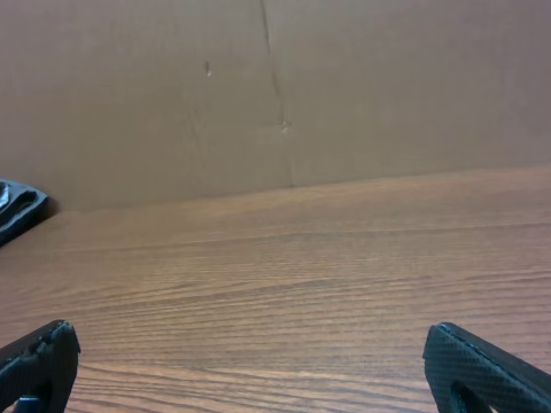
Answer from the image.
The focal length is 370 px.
> Need to know if point <460, 304> is further from the camera than point <413, 18>.
A) Yes
B) No
B
> Depth to point <450, 185>, please.
A) 21.4 centimetres
B) 34.1 centimetres
C) 13.4 centimetres
D) 54.6 centimetres
D
> I'm trying to figure out if point <506, 193> or point <361, 139> is closer to the camera. Which?
A) point <361, 139>
B) point <506, 193>
B
> Judging from the image, how far is point <413, 18> from point <361, 139>?
A) 17.5 centimetres
B) 10.6 centimetres
A
> What's the depth to point <189, 209>?
A) 18.7 centimetres
B) 63.9 centimetres
C) 34.6 centimetres
D) 117.9 centimetres
B
> How far does point <506, 193> sit from point <46, 22>?
A) 71.7 centimetres
B) 150.7 centimetres
C) 34.1 centimetres
A
> what depth is point <46, 22> at
A) 38.4 centimetres
B) 55.9 centimetres
B
